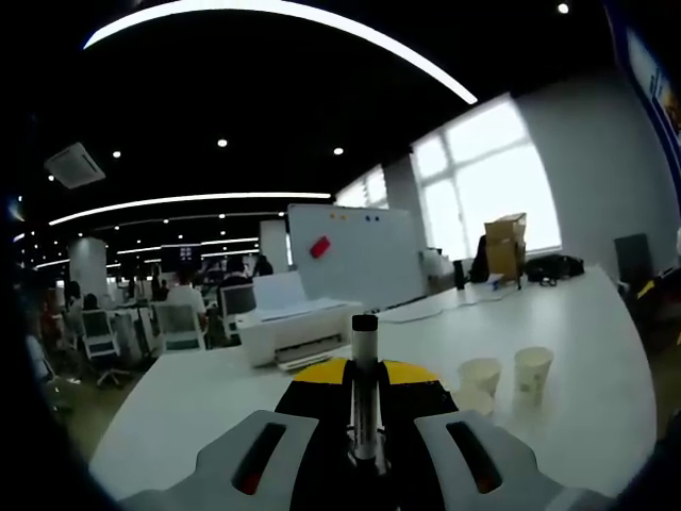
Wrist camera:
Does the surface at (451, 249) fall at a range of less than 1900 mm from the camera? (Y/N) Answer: N
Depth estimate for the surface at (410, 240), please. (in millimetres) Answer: 1512 mm
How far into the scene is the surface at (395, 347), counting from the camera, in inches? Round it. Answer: 26 in
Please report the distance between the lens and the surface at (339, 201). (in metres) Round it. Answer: 5.00 m
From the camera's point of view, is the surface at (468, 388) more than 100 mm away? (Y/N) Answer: Y
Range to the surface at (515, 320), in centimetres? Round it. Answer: 62 cm
